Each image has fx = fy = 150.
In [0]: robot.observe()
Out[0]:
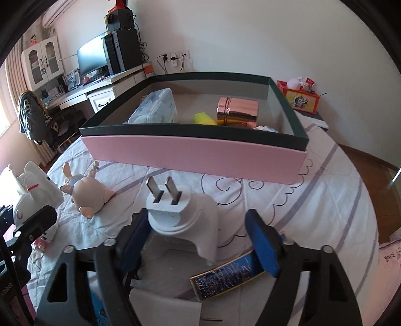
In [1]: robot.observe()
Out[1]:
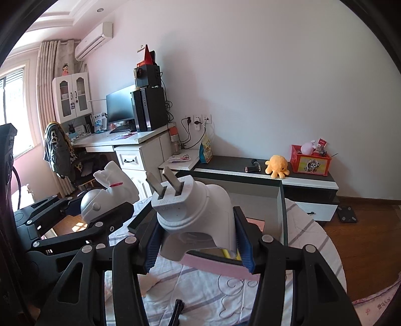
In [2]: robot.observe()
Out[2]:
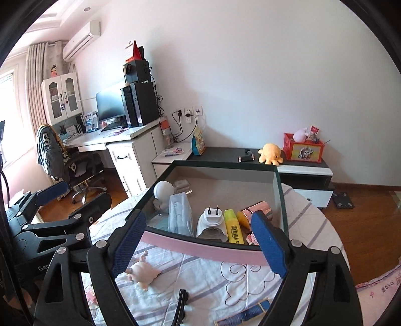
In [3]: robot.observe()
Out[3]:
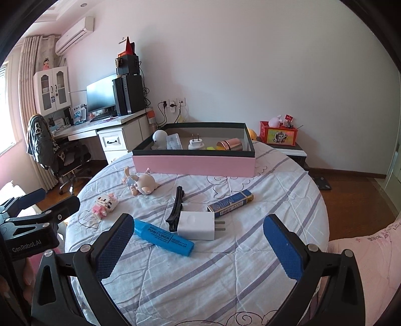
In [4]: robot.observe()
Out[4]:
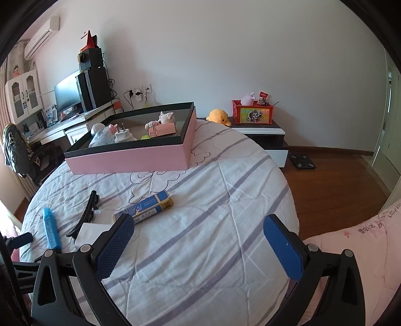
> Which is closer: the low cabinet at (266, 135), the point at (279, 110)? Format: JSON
{"estimate": "low cabinet at (266, 135)"}
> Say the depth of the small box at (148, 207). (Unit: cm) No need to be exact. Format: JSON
{"estimate_cm": 18}
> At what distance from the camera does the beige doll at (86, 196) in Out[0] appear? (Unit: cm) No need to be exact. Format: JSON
{"estimate_cm": 13}
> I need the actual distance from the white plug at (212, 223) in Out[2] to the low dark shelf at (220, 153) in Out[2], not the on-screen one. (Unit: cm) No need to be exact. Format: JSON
{"estimate_cm": 112}
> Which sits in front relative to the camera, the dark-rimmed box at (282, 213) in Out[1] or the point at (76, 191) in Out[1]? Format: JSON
{"estimate": "dark-rimmed box at (282, 213) in Out[1]"}
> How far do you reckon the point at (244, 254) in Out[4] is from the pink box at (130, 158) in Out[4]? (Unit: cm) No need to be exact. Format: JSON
{"estimate_cm": 22}
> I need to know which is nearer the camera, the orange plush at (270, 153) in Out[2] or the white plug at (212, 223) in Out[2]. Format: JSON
{"estimate": "white plug"}
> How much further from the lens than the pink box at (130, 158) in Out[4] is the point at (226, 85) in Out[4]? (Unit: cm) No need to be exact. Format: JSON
{"estimate_cm": 96}
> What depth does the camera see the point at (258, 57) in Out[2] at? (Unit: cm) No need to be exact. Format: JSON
{"estimate_cm": 92}
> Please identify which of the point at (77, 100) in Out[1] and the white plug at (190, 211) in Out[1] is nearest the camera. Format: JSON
{"estimate": "white plug at (190, 211) in Out[1]"}
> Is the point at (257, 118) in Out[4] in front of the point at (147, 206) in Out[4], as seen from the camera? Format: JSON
{"estimate": false}
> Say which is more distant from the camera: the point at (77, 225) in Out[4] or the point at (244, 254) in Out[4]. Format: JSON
{"estimate": "point at (77, 225) in Out[4]"}
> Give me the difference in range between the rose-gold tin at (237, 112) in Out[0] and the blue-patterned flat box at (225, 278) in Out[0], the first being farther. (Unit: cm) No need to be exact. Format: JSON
{"estimate_cm": 9}
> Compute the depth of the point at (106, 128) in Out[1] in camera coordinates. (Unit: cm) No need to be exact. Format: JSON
{"estimate_cm": 180}
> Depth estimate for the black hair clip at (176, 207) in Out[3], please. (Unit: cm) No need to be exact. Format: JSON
{"estimate_cm": 24}
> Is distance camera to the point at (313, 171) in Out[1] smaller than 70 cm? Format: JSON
{"estimate": false}
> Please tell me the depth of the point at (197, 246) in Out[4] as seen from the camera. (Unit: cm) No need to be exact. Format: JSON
{"estimate_cm": 14}
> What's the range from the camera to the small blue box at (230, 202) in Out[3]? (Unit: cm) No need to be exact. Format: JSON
{"estimate_cm": 24}
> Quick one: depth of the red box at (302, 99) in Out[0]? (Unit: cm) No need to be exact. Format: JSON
{"estimate_cm": 86}
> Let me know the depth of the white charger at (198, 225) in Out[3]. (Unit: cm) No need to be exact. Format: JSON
{"estimate_cm": 20}
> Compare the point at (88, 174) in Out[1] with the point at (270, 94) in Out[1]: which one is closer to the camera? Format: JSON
{"estimate": "point at (270, 94) in Out[1]"}
